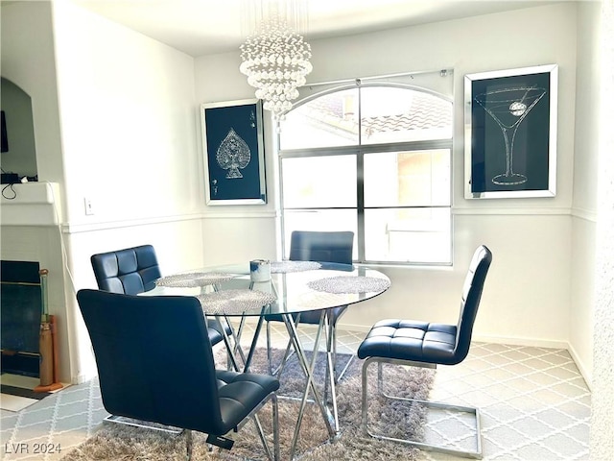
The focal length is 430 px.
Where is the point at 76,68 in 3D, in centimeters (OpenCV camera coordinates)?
(-158, -111, 297)

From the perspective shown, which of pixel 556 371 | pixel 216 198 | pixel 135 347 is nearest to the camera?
pixel 135 347

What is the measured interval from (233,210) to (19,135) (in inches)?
71.4

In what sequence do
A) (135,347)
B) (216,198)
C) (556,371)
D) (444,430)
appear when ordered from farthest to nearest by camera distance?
1. (216,198)
2. (556,371)
3. (444,430)
4. (135,347)

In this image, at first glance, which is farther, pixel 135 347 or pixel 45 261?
pixel 45 261

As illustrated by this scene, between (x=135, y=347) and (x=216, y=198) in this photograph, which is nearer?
(x=135, y=347)

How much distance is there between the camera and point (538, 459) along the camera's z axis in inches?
78.4

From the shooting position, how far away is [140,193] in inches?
142

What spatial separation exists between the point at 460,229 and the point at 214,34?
2.57 meters

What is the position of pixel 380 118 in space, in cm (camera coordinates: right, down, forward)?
(63, -97, 374)

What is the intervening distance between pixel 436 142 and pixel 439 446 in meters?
2.34

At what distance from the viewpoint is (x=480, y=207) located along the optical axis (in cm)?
343

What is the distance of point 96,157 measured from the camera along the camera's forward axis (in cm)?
316

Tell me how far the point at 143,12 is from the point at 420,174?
97.1 inches

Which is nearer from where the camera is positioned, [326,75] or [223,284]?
[223,284]

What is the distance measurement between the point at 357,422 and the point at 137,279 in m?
1.55

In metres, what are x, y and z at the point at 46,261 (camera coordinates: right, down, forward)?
(-1.81, 0.22, 3.00)

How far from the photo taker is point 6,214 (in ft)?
10.00

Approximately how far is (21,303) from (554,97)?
13.6ft

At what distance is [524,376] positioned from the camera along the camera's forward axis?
2.86m

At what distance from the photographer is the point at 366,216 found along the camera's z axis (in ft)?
12.6

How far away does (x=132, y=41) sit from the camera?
3.48 meters

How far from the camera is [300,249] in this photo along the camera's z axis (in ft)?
10.8
